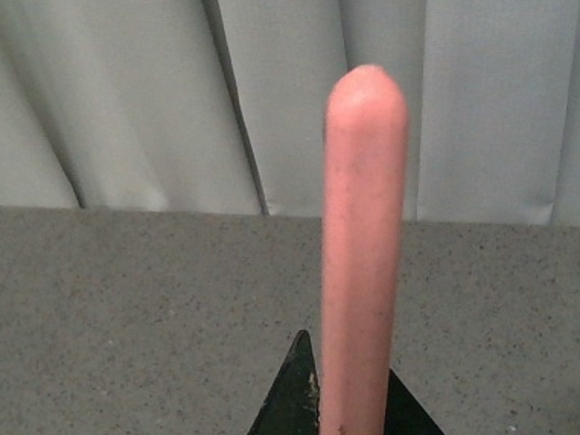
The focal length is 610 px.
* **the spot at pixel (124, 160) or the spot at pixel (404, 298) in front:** the spot at pixel (404, 298)
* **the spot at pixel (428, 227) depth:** 48.4 cm
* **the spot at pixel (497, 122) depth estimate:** 40.4 cm
